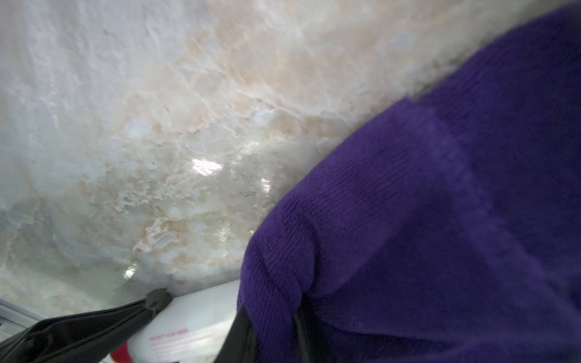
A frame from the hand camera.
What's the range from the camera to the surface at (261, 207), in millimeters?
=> About 100 mm.
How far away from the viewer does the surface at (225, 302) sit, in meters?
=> About 0.109 m.
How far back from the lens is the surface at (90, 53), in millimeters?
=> About 87 mm.
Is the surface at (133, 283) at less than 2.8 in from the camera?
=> No.
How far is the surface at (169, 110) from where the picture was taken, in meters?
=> About 0.090 m.
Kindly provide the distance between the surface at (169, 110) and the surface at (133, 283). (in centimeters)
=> About 12.4 cm.
